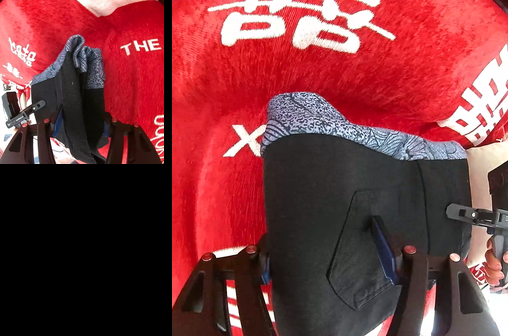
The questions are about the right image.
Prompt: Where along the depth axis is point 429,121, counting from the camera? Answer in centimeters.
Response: 26.1 cm.

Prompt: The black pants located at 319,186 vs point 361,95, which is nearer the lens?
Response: The black pants located at 319,186.

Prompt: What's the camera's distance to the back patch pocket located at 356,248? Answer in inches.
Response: 3.8 in.

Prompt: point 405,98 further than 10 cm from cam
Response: Yep.

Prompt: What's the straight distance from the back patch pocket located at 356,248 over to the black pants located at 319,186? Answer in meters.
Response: 0.049 m.

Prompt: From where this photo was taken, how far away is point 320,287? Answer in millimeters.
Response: 74 mm.

